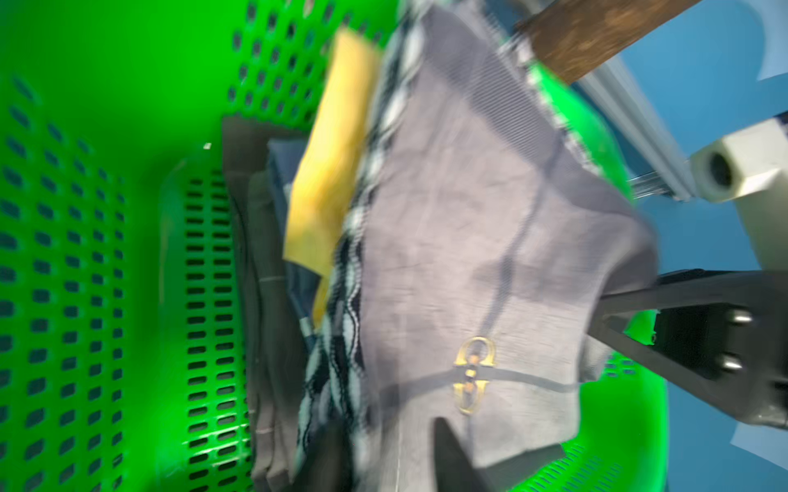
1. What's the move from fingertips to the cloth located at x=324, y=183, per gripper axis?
0.03 m left, 0.06 m up, 0.05 m forward
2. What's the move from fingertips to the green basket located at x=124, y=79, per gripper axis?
0.11 m left, 0.10 m up, 0.07 m forward
